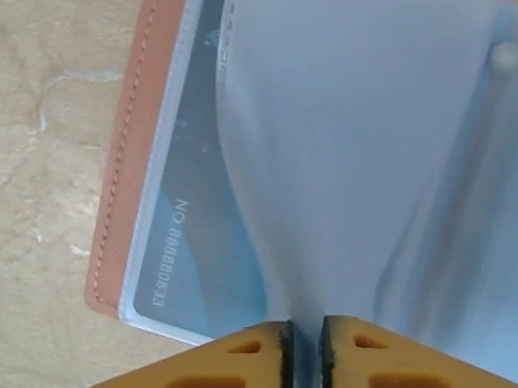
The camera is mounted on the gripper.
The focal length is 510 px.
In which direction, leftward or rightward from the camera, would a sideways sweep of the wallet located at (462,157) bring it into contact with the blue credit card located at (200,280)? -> Leftward
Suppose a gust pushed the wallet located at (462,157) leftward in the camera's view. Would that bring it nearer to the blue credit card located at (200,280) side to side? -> Yes
